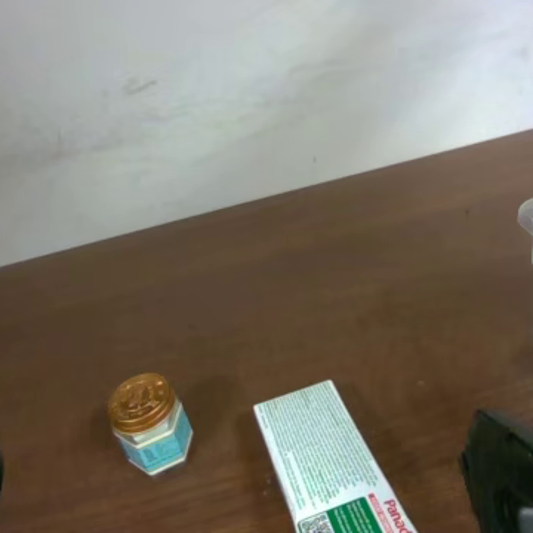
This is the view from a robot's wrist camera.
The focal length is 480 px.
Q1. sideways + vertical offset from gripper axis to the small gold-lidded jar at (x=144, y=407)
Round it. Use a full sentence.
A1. The alignment correction needed for the small gold-lidded jar at (x=144, y=407) in the gripper's frame is 5 cm left and 12 cm down.

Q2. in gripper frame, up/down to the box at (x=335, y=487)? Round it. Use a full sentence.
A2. To bring the jaws onto the box at (x=335, y=487) vertically in the wrist view, the gripper should travel 12 cm down.

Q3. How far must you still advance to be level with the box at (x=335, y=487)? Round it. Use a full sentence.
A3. The axial distance from the jaws to the box at (x=335, y=487) is 9 cm.

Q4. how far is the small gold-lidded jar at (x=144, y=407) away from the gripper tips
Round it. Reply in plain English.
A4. Distance from the fingertips to the small gold-lidded jar at (x=144, y=407): 20 cm.

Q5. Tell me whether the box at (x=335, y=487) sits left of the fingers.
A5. no

